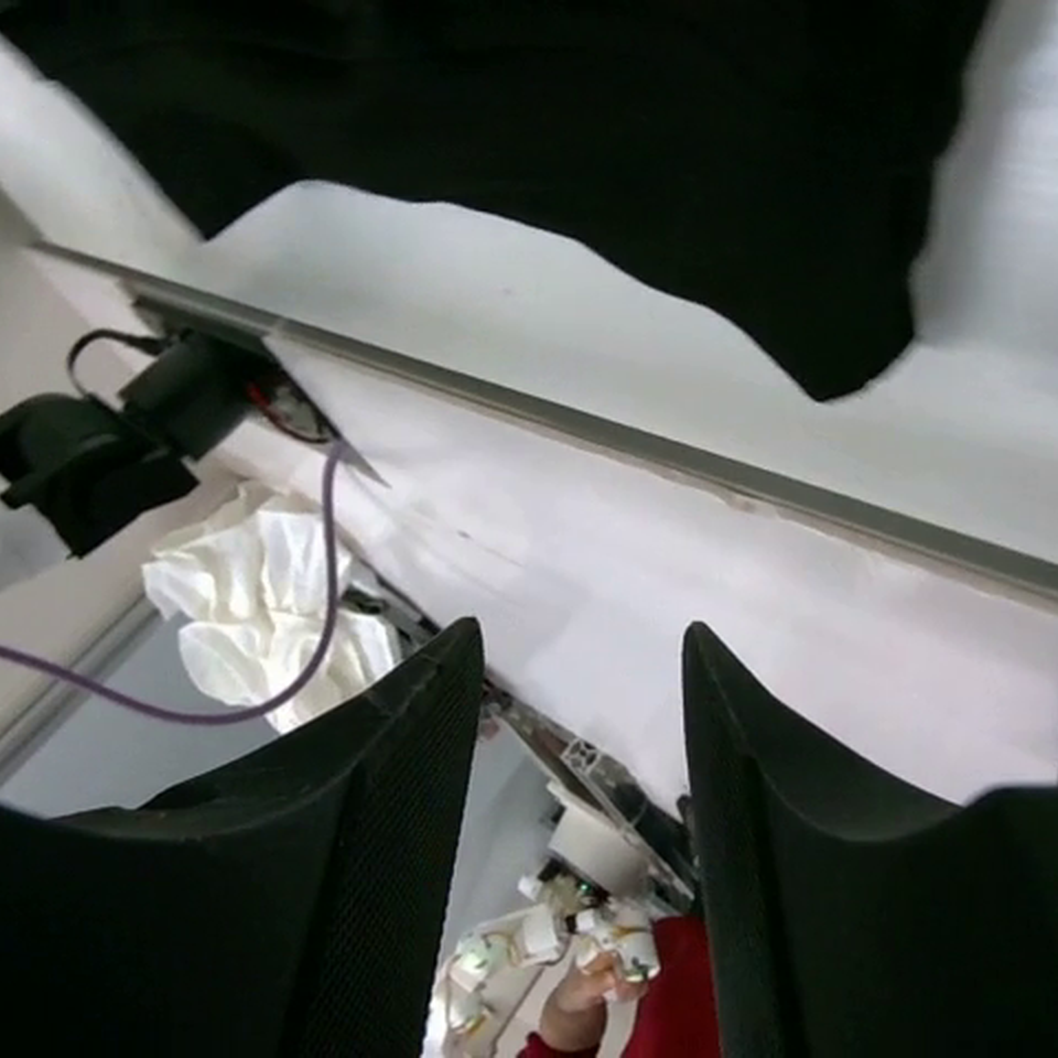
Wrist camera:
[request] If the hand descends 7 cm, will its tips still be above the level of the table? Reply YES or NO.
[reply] YES.
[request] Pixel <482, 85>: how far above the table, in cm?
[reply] It's 1.7 cm up.
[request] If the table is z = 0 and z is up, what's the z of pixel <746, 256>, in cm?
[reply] Its height is 1.7 cm.
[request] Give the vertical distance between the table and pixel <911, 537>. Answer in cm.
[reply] Its height is 0.0 cm.
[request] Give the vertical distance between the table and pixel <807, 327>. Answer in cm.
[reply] Its height is 1.7 cm.
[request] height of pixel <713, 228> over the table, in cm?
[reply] Its height is 1.6 cm.
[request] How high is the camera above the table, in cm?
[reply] The camera is at 13.8 cm.
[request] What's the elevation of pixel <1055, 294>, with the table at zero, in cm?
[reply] It's 0.0 cm up.
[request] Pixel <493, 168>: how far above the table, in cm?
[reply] It's 1.8 cm up.
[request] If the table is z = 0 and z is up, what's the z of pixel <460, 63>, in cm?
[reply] Its height is 1.8 cm.
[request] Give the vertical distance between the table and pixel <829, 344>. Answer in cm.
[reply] Its height is 1.7 cm.
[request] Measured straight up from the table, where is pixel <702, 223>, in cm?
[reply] It's 1.6 cm up.
